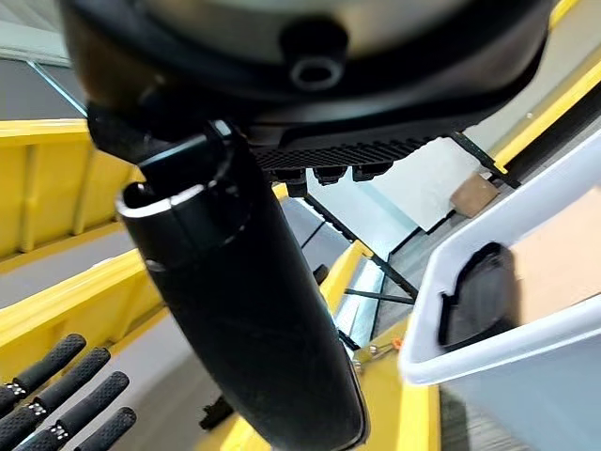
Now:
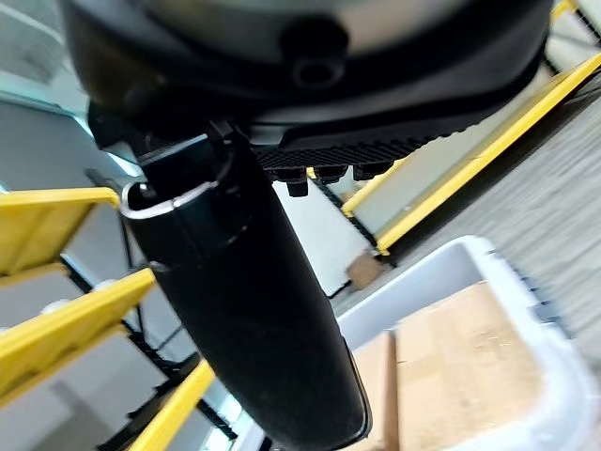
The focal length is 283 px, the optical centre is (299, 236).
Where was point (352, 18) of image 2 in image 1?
on the gripper
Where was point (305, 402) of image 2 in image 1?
on the gripper
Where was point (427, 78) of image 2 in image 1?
on the gripper
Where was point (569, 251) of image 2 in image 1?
out of view
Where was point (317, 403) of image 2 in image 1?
on the gripper
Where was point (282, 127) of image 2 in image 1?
on the gripper
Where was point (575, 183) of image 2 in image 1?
out of view
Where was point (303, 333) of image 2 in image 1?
on the gripper
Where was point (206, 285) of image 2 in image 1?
on the gripper
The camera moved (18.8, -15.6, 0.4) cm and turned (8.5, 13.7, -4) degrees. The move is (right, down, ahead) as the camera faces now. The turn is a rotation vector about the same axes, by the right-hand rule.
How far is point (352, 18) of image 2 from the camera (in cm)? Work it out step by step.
Match in image 1: it moves with the camera, so can't triangulate
Depth ≈ 4.7 cm
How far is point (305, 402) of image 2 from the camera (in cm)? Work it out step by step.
Match in image 1: it moves with the camera, so can't triangulate
Depth ≈ 8.0 cm
